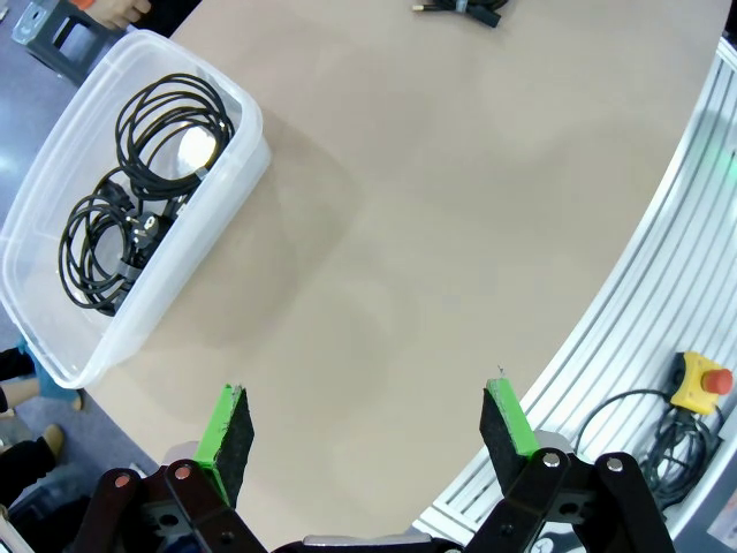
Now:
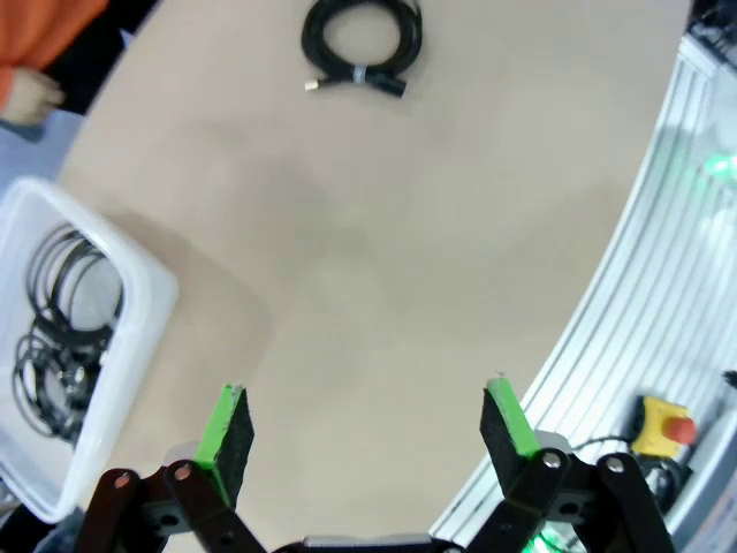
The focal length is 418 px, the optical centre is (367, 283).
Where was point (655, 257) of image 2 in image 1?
[696, 222]
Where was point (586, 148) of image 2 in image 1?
[645, 94]
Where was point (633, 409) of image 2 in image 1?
[673, 364]
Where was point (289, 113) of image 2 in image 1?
[396, 26]
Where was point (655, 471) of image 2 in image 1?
[688, 436]
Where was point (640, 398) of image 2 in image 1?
[680, 354]
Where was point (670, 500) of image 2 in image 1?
[701, 468]
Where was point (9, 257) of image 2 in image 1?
[97, 108]
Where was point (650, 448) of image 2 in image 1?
[689, 401]
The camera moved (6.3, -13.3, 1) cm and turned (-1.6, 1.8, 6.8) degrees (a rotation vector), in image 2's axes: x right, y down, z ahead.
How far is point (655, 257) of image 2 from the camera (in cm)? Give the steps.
Match in image 1: (696, 222)
Lens distortion: too large to triangulate
Estimated depth ~ 51.4 cm
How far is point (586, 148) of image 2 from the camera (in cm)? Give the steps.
Match in image 1: (645, 94)
Lens distortion: too large to triangulate
Estimated depth ~ 37.7 cm
